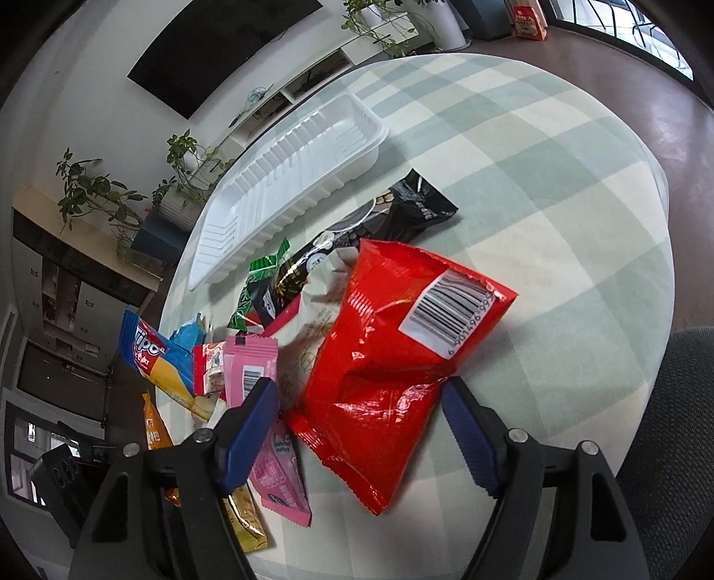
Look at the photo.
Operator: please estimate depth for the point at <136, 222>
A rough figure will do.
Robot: 184 centimetres
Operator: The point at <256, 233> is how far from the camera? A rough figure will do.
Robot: 23 centimetres
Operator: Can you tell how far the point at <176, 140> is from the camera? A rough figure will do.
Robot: 149 centimetres
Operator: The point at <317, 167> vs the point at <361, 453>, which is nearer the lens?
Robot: the point at <361, 453>
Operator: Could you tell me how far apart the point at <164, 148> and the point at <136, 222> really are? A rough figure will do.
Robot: 76 centimetres
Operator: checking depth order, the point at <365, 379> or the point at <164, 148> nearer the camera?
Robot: the point at <365, 379>
